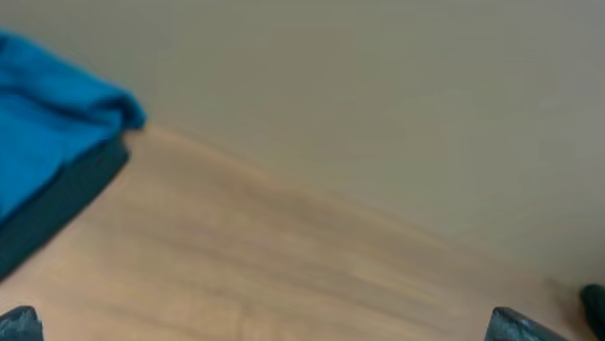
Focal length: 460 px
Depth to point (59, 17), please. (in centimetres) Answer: 52.6 centimetres.
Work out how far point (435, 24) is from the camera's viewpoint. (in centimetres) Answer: The camera is 57.4 centimetres from point (435, 24).
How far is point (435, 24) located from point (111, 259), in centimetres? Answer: Roughly 45.8 centimetres in a straight line.
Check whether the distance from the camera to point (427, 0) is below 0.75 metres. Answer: yes
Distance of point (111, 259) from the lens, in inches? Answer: Somewhere near 14.3 inches.
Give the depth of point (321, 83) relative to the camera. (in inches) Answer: Its depth is about 23.5 inches.
